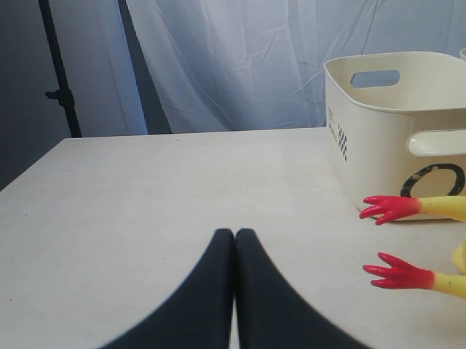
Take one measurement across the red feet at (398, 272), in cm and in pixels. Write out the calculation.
Real size ≈ 2.1 cm
Edge pixels: (393, 289), (403, 260)
Apparent size = √((403 − 393)² + (289 − 260)²) = 31 px
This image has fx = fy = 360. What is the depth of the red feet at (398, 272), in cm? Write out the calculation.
Distance from the camera = focal length × real size ÷ apparent size = 360 × 2.1 ÷ 31 = 24.4 cm
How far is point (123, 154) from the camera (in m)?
0.651
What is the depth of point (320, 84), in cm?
80.0
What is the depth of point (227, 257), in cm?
9.4
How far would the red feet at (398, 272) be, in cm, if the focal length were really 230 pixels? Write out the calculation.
Distance from the camera = focal length × real size ÷ apparent size = 230 × 2.1 ÷ 31 = 15.6 cm
